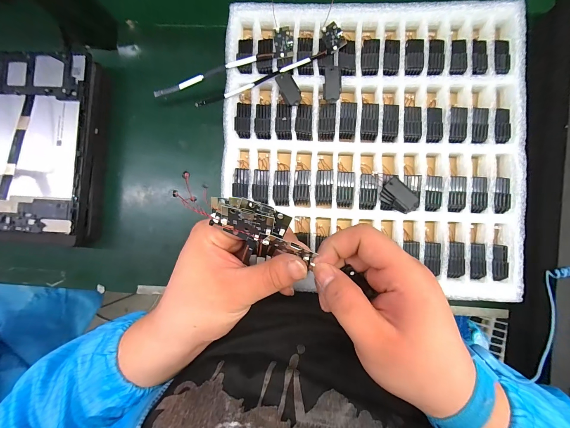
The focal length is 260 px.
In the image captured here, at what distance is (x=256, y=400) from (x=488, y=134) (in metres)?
0.358

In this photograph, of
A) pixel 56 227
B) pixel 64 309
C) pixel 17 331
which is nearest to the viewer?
pixel 56 227

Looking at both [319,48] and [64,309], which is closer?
[319,48]

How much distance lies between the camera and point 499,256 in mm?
289

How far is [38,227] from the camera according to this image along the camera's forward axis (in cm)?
33.0

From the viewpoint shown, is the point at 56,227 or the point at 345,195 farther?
the point at 56,227

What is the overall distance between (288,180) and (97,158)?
275mm

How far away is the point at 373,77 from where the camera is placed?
0.301 metres

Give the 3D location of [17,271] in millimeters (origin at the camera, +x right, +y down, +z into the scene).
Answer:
(-390, 83, 373)

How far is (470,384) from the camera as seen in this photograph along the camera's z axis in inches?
6.22

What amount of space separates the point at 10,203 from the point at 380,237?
45.1 cm

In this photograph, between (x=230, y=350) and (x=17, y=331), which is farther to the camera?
(x=17, y=331)

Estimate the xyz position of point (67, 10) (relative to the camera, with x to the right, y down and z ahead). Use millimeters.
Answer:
(-288, -269, 338)

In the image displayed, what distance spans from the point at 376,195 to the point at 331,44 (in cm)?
18.5

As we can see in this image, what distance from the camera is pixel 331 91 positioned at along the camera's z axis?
0.298 metres

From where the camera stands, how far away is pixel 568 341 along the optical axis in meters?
0.279

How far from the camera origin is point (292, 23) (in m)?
0.306

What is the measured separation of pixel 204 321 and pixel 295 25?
1.097 feet

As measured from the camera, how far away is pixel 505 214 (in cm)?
28.8

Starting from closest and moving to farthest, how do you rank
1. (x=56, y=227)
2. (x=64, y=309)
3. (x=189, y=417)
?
(x=189, y=417), (x=56, y=227), (x=64, y=309)

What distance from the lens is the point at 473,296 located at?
0.928 feet

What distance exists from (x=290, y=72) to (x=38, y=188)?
0.671 metres

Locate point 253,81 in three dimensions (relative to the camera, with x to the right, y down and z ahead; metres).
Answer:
(-0.038, -0.161, 0.310)
